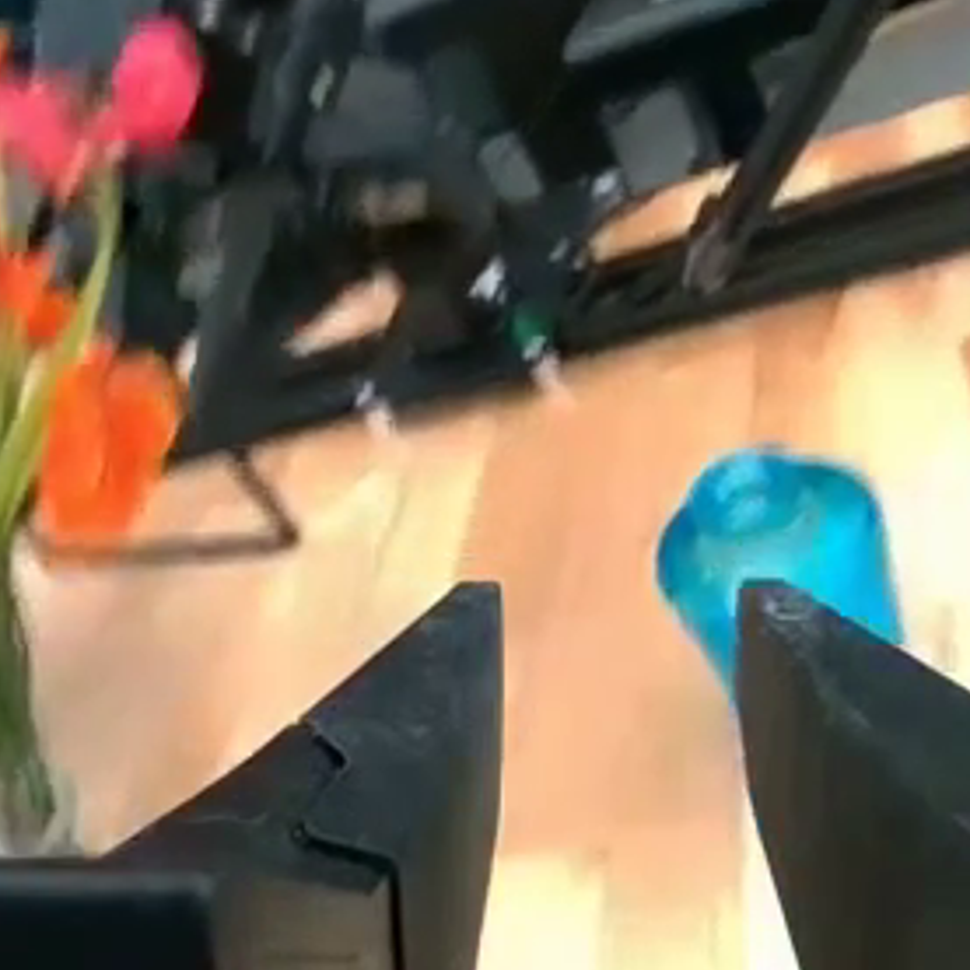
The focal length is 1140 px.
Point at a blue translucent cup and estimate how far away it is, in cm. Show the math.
Pixel: (775, 548)
Edges: (668, 602), (884, 521)
Size in the image = √((884 - 668)² + (602 - 521)²) = 231 px
True size ≈ 6.7 cm
Depth = focal length × true size / size in the image = 1140 × 6.7 / 231 = 33.1 cm
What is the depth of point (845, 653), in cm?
8.7
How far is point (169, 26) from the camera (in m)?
0.34
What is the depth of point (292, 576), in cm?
58.7
